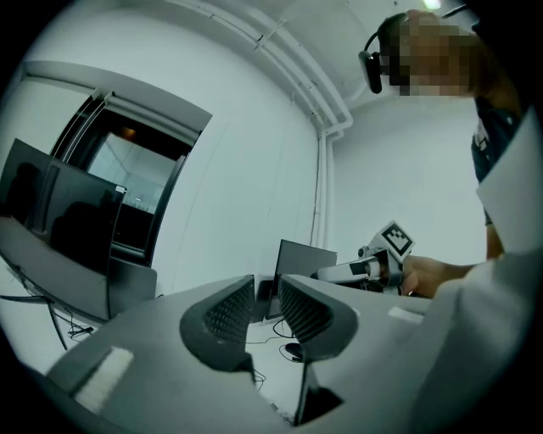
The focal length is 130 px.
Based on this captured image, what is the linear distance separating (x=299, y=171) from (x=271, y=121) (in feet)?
1.565

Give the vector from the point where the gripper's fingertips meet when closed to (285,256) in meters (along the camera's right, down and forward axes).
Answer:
(0.062, 0.129, 0.441)

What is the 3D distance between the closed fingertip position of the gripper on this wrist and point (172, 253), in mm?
510

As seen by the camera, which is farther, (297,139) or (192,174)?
(297,139)

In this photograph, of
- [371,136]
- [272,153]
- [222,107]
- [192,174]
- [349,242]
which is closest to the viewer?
[192,174]

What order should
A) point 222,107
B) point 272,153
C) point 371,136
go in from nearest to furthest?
point 222,107, point 272,153, point 371,136

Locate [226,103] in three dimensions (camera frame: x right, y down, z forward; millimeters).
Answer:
(-271, -698, 626)

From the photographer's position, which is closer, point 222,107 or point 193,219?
point 193,219

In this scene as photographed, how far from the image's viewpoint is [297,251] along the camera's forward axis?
1.968 ft

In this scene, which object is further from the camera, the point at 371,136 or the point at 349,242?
the point at 371,136

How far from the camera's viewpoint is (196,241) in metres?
0.506

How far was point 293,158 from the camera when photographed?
40.87 inches

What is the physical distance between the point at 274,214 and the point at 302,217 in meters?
0.322

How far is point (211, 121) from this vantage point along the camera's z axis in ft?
1.829

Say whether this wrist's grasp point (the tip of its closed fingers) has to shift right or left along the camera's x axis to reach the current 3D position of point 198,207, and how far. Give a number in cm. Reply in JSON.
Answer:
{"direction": "left", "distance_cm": 32.4}

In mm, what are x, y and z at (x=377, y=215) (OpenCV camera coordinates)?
(1022, 3, 998)

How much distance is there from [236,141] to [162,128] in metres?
0.466

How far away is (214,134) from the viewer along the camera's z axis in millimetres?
570

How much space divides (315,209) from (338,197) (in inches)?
15.08

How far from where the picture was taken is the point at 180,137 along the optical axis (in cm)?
61.0

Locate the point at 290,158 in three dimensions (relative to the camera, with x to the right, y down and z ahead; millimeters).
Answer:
(174, -478, 1004)

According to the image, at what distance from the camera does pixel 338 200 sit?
4.302ft

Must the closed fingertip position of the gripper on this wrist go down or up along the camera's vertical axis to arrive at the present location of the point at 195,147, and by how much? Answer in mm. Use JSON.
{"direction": "up", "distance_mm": 367}

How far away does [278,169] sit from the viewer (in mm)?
895

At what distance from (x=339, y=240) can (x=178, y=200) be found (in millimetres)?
1320

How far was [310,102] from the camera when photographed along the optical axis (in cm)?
114.2

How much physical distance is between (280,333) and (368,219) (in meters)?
1.185
